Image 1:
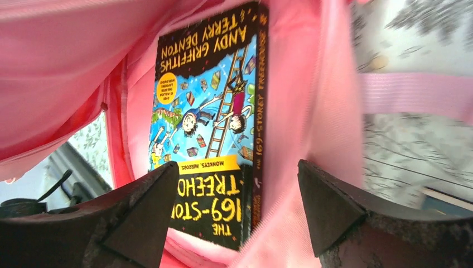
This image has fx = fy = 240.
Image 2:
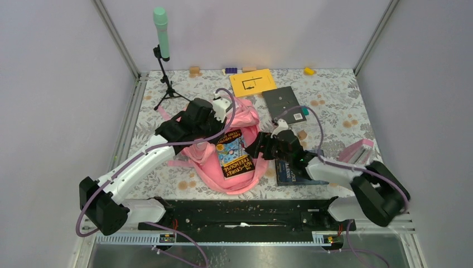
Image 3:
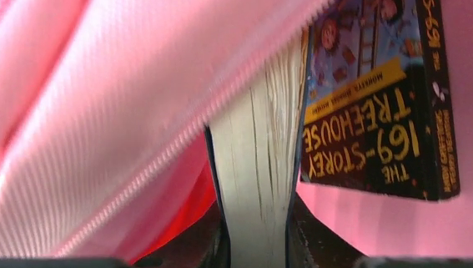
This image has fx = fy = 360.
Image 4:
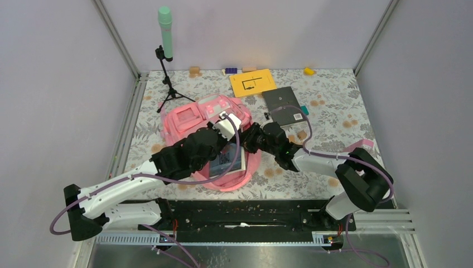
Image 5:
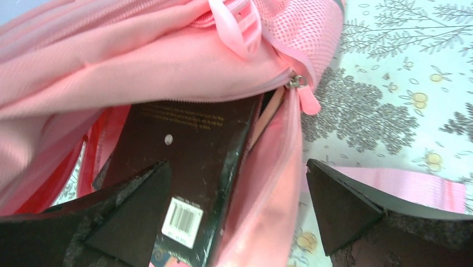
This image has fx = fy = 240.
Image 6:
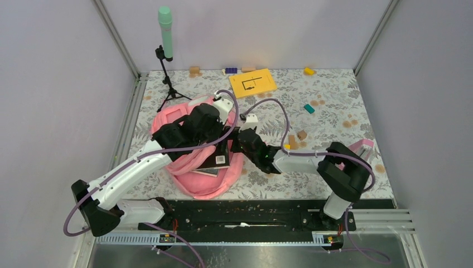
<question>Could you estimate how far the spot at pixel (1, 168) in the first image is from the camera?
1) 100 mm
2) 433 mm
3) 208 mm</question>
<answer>3</answer>
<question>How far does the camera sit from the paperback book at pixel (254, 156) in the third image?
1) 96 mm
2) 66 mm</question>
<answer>1</answer>
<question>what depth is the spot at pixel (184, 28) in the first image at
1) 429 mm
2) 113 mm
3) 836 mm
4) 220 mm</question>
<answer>4</answer>
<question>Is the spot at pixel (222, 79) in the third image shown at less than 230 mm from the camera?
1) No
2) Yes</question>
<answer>2</answer>
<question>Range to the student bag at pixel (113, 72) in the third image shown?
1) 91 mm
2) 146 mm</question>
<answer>1</answer>
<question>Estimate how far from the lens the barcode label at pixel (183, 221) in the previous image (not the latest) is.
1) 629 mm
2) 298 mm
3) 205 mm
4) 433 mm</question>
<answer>3</answer>
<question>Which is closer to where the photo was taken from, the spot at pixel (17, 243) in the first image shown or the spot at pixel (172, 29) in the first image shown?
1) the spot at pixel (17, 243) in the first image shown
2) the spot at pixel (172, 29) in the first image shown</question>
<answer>1</answer>
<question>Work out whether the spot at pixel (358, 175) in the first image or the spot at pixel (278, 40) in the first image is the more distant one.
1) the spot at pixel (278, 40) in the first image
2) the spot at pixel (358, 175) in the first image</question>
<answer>1</answer>
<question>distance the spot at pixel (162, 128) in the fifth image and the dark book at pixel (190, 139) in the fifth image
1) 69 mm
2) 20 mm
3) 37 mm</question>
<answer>3</answer>
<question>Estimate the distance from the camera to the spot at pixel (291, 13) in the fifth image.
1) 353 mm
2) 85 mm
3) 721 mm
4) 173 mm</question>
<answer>4</answer>
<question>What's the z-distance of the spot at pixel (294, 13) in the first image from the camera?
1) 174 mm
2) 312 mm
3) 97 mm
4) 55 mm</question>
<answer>1</answer>
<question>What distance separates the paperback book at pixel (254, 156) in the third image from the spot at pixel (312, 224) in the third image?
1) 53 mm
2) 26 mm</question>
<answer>2</answer>
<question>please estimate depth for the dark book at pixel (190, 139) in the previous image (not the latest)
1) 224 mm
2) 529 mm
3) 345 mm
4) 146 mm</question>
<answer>1</answer>
